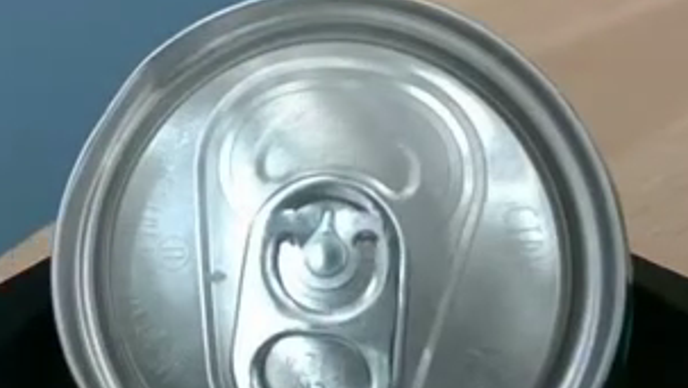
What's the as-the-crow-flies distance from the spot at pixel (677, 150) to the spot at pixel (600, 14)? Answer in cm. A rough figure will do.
4cm
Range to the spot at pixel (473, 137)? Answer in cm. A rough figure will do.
9cm
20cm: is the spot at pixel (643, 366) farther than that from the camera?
No
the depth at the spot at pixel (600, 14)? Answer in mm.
203mm
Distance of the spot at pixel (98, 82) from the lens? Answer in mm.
269mm
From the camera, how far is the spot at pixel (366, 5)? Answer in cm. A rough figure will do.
9cm
